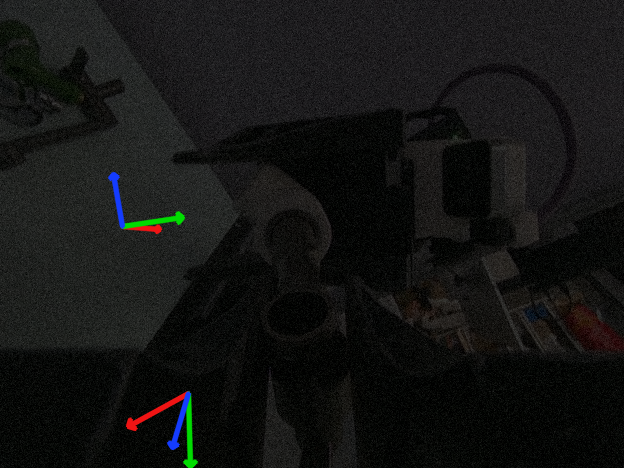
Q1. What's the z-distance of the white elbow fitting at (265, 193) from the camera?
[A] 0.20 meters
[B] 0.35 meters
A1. A

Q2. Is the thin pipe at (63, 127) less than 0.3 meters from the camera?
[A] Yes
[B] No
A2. B

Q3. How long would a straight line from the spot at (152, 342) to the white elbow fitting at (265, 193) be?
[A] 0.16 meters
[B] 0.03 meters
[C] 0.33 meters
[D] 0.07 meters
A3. C

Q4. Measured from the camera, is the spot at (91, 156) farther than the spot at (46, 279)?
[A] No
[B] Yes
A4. B

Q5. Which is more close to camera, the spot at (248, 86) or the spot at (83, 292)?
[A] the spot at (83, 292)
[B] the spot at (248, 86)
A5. A

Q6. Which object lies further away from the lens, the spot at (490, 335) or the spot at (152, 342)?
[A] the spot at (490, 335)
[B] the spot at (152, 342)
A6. A

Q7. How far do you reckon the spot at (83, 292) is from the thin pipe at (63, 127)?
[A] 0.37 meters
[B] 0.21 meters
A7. B

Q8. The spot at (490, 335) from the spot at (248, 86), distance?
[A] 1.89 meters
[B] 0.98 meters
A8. B

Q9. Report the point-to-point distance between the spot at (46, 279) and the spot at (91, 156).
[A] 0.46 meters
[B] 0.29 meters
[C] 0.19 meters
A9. C

